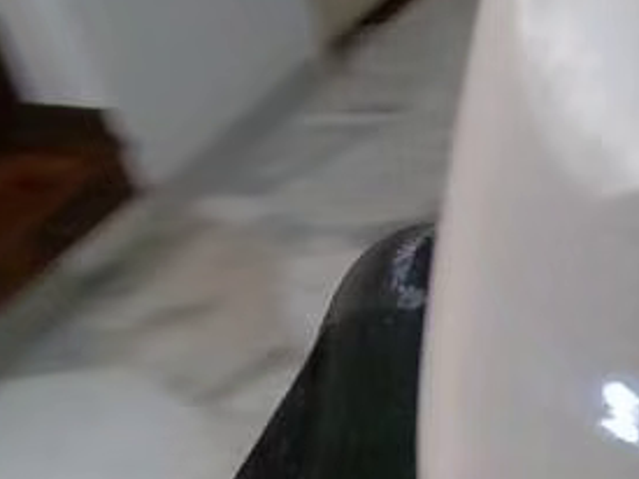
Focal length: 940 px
From the viewpoint of this photo, the point at x=605, y=296 is 67 millimeters away.
From where the picture was taken, the point at x=612, y=291 is about 66 millimeters away.
The 3D distance between the point at x=577, y=270 and the point at x=596, y=156 comes to 8 millimeters.
The direct distance between the point at x=605, y=296 and the point at x=609, y=15 works out to 20 millimeters.
The distance between the lens and the point at x=609, y=15 is 67 millimeters.
The point at x=596, y=156 lies at roughly 67 millimeters from the camera.
The photo places the point at x=523, y=182 at a depth of 72 millimeters.
